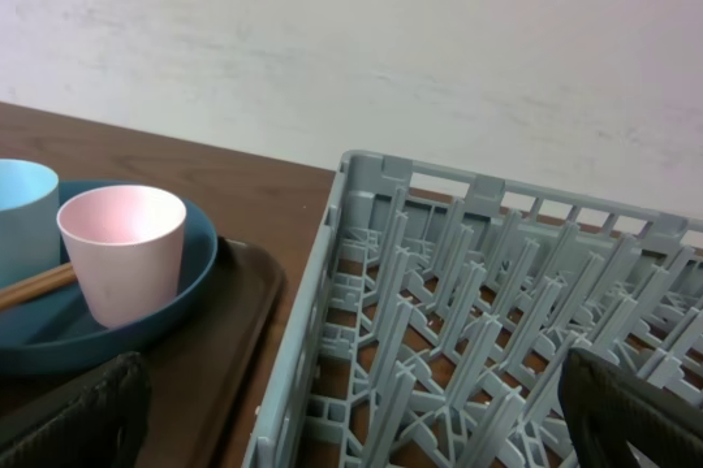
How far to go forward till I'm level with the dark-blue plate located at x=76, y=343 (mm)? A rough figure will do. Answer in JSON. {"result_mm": 109}
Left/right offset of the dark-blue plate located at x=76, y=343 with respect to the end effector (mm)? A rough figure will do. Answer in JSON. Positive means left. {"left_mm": 147}
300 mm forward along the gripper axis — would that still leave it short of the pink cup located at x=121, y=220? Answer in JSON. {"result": false}
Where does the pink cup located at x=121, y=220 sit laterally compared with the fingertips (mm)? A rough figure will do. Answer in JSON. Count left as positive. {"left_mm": 162}
